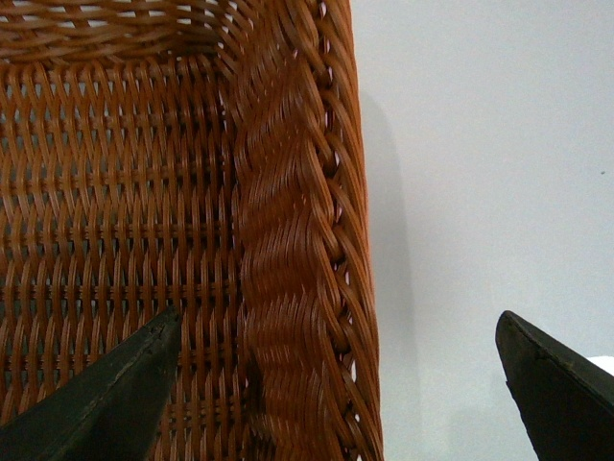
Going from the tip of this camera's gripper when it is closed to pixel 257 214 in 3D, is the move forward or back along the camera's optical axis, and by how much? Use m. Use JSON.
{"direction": "forward", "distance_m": 0.038}

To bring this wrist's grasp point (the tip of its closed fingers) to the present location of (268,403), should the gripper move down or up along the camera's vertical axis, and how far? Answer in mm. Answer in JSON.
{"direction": "down", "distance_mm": 36}

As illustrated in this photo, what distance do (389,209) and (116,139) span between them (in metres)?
0.12

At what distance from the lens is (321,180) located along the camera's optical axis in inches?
3.88

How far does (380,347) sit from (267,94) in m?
0.11

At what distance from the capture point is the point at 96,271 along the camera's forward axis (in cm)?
14.8

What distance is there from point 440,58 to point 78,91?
16.8 centimetres

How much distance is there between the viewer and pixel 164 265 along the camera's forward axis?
15.1 centimetres

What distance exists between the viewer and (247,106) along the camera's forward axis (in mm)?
148

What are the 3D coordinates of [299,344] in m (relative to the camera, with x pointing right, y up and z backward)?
(-0.002, -0.031, -0.109)

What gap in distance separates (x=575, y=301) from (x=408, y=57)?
0.14 metres

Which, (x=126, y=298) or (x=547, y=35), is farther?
(x=547, y=35)

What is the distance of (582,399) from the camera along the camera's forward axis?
0.07 meters

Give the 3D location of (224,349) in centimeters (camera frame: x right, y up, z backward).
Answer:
(-3.2, -4.4, -14.8)

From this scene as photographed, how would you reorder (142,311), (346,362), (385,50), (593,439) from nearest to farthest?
(593,439) < (346,362) < (142,311) < (385,50)

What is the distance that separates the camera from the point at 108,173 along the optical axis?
6.05 inches

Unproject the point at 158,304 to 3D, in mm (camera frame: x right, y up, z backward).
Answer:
(-58, -27, -149)

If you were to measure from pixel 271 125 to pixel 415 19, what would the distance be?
4.60 inches

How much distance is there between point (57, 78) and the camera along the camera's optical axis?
158 mm

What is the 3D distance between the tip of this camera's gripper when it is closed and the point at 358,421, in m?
0.02

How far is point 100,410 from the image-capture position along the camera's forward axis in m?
0.07

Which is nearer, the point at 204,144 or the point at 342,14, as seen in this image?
the point at 342,14

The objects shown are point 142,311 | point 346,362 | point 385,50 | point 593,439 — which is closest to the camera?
point 593,439

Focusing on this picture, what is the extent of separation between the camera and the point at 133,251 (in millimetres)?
151

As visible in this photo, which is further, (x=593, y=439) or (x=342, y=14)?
(x=342, y=14)

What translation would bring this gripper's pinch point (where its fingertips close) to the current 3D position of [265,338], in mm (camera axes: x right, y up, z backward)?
(-22, -13, -33)

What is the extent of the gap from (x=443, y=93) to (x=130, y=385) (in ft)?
0.59
